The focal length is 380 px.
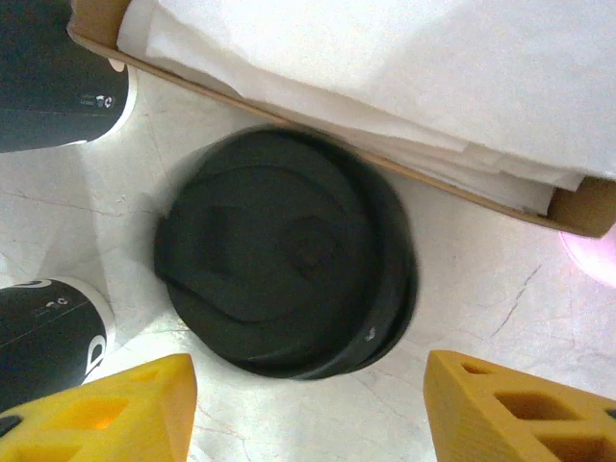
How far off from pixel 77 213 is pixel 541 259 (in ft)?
0.839

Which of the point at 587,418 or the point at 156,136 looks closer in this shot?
the point at 587,418

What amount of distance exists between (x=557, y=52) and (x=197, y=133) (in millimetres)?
162

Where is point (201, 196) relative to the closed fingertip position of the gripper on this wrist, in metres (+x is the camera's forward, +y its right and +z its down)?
(0.033, -0.035, -0.047)

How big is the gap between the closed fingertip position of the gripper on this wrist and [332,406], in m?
0.149

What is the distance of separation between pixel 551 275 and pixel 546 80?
103 millimetres

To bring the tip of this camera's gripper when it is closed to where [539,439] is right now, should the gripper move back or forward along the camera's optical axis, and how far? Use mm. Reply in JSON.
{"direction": "back", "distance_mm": 37}

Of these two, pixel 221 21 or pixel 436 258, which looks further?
pixel 436 258

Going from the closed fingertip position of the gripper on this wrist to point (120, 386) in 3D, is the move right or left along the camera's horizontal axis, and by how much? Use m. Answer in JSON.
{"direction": "left", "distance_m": 0.037}

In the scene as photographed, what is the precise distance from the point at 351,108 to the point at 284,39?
38mm

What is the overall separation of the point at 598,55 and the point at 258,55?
12.4 centimetres

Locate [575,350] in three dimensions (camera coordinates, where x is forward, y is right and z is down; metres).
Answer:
(0.200, 0.145, 0.063)

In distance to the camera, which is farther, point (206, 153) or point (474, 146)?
point (206, 153)

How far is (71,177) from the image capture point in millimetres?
214

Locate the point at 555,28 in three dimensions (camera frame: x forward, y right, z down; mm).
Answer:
(135, 91, -73)

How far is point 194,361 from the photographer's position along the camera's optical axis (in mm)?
230

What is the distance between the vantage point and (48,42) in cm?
12.9

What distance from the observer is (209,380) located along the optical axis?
23.1cm

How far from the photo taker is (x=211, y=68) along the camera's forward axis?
0.500 feet

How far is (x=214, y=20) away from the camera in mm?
151

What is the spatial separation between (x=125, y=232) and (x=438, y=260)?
17.5 cm

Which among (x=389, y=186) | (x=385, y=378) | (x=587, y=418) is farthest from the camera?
(x=385, y=378)

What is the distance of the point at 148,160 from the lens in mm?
206

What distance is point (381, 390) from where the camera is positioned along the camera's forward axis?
8.60 inches

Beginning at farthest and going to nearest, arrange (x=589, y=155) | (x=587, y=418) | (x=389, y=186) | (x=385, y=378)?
(x=385, y=378) > (x=389, y=186) > (x=589, y=155) > (x=587, y=418)

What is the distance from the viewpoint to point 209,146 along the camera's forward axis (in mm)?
201

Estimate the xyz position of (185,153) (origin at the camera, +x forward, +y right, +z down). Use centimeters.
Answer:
(20.3, -6.4, -4.2)
